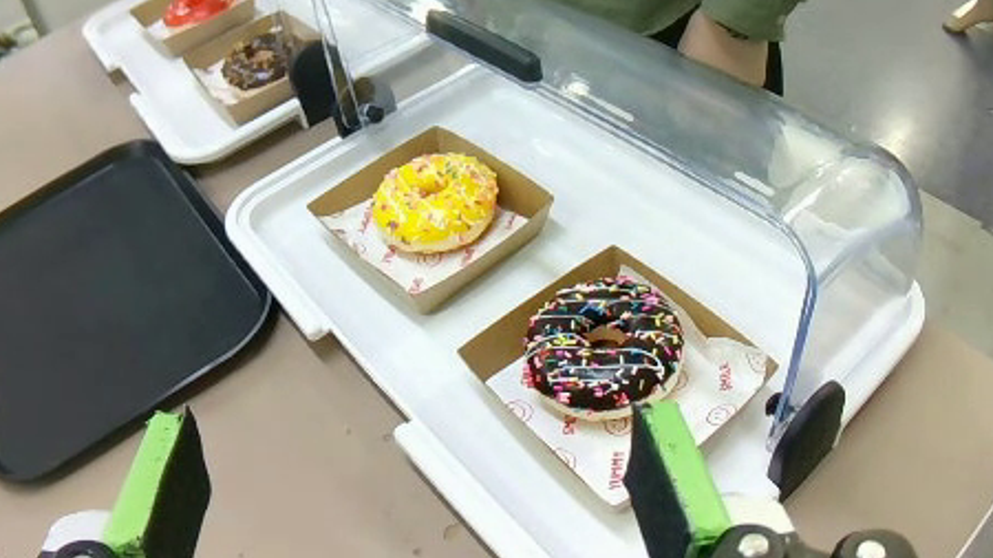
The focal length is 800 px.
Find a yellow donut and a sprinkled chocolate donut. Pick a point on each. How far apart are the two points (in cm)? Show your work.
Yellow donut: pixel (433, 201), depth ≈ 56.8 cm
Sprinkled chocolate donut: pixel (605, 342), depth ≈ 44.0 cm
Offset in the image plane ≈ 12.7 cm
Depth offset = 56.8 − 44.0 = 12.8 cm
Straight-line distance = √(offset in the image plane² + depth offset²) = √(12.7² + 12.8²) = 18.0 cm
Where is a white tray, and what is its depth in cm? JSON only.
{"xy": [570, 548], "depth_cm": 37.7}
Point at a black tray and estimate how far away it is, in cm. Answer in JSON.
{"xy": [100, 294], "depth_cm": 60.8}
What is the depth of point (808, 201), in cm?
32.0
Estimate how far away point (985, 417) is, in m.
0.390
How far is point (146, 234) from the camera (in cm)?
65.5
